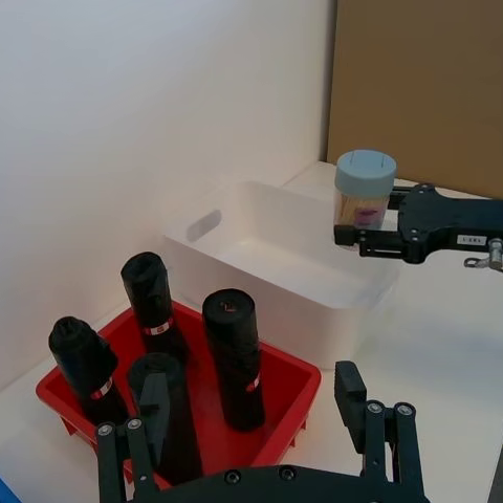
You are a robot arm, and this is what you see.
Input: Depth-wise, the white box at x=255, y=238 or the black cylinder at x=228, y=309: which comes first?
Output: the black cylinder
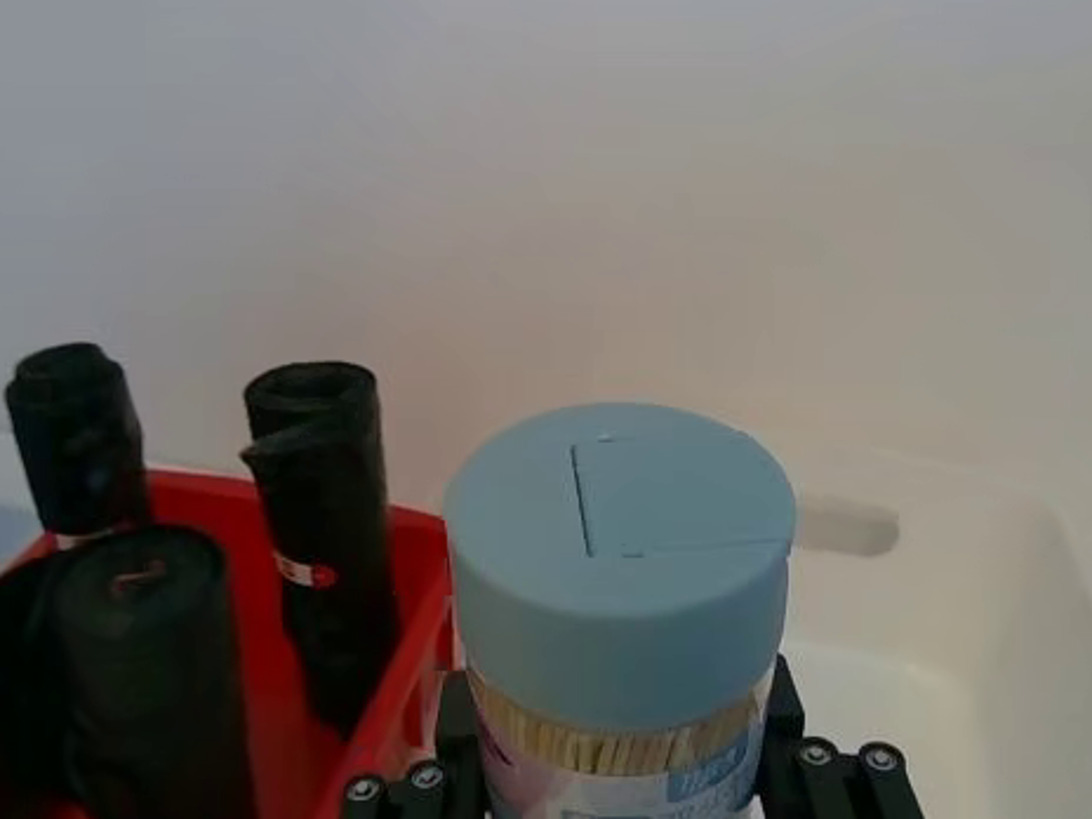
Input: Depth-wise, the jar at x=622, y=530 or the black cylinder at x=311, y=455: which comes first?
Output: the jar
